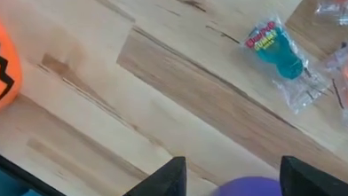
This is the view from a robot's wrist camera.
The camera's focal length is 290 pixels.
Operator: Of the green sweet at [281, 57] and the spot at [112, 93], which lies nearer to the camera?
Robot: green sweet at [281, 57]
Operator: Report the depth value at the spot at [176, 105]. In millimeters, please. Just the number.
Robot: 265
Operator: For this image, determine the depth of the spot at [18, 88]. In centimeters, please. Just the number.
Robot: 30.6
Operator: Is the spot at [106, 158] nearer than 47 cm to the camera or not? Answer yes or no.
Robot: yes
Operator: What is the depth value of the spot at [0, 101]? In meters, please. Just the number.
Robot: 0.291
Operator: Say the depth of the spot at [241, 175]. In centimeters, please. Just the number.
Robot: 27.0
